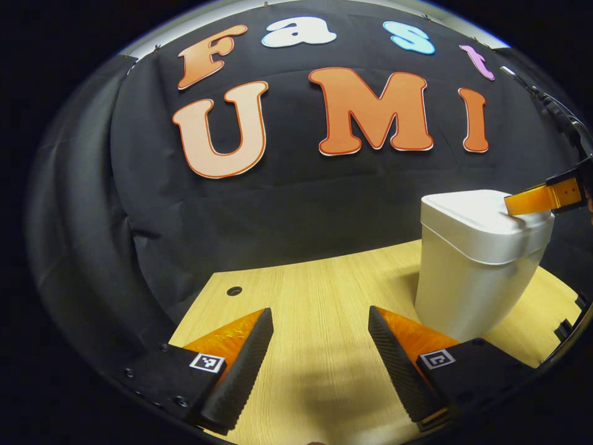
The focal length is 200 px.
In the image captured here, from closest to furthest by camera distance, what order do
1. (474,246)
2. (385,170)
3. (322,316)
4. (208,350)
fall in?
1. (208,350)
2. (474,246)
3. (322,316)
4. (385,170)

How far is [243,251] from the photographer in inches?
25.67

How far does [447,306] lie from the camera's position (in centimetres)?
22.8

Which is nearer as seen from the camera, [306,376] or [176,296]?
[306,376]

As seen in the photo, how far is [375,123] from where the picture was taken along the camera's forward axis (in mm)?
460

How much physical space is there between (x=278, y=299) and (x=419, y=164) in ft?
2.10

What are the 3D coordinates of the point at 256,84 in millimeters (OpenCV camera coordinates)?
(-122, -419, 404)

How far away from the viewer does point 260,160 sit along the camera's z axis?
1.671ft

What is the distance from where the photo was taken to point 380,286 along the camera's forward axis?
494 mm

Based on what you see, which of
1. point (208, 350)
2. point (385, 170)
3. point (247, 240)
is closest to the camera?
point (208, 350)

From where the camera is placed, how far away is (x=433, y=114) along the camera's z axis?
1.376 ft

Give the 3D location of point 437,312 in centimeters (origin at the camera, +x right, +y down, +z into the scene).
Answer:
(25.6, 19.1, 26.3)

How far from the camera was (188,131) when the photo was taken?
0.45 m

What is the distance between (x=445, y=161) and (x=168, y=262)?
3.250 feet

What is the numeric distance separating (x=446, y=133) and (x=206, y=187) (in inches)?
31.03

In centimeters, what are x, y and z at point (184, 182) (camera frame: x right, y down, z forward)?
(-34.5, -13.8, 52.6)

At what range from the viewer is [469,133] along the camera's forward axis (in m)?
0.43

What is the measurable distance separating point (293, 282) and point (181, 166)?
538mm

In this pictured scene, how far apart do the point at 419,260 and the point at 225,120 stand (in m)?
0.76

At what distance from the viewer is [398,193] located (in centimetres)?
56.5

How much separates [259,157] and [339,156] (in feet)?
0.72

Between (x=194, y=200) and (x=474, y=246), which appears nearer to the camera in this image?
(x=474, y=246)
